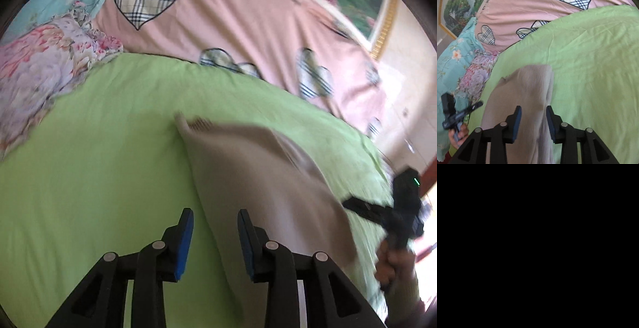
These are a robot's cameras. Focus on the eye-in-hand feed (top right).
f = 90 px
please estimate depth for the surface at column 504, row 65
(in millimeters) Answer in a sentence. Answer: Seen from the camera, the surface at column 504, row 65 lies at a depth of 452 millimeters.
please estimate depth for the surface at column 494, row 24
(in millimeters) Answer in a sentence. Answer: Seen from the camera, the surface at column 494, row 24 lies at a depth of 387 millimeters.
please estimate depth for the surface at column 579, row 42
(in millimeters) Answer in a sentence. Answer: Seen from the camera, the surface at column 579, row 42 lies at a depth of 223 millimeters.
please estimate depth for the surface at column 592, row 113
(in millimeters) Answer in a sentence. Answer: Seen from the camera, the surface at column 592, row 113 lies at a depth of 124 millimeters.
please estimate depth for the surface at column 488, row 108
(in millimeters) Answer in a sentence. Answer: Seen from the camera, the surface at column 488, row 108 lies at a depth of 215 millimeters.
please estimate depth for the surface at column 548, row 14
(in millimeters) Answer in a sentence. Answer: Seen from the camera, the surface at column 548, row 14 lies at a depth of 311 millimeters.
